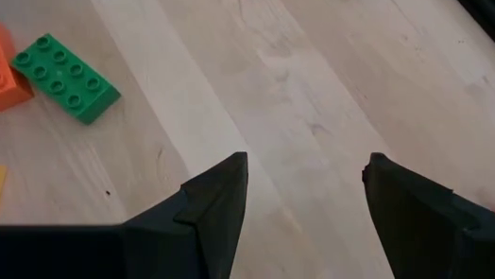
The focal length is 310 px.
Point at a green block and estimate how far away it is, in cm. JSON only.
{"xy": [48, 64], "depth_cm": 21.2}
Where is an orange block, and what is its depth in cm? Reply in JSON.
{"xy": [5, 90], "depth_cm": 20.2}
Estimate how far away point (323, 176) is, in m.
0.231
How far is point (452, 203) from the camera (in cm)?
6.8
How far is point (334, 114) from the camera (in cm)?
24.8
